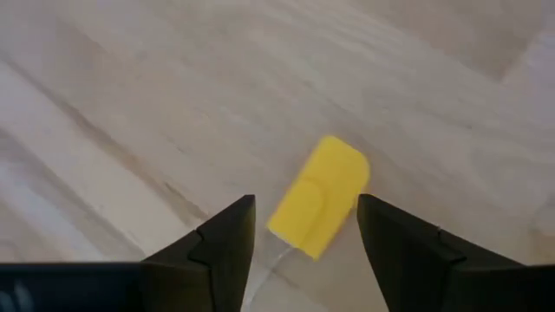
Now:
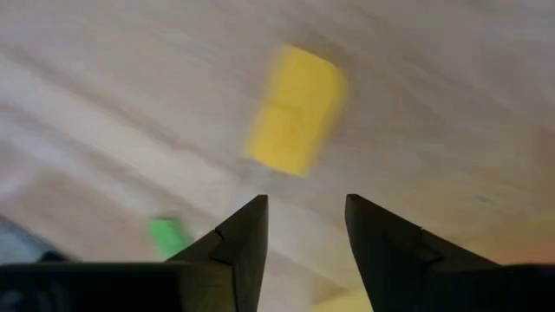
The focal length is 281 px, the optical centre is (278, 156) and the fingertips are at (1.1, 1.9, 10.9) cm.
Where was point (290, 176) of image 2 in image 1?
[307, 256]
